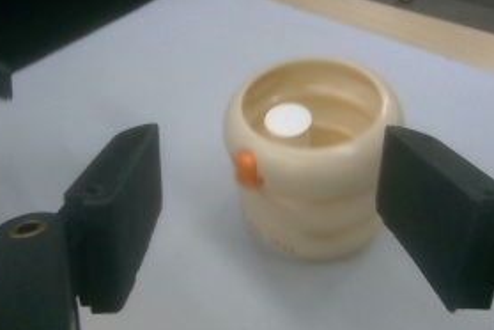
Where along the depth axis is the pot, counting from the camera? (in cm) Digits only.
18.7
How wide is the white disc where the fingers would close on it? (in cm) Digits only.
2.6
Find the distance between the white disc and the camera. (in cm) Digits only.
21.8
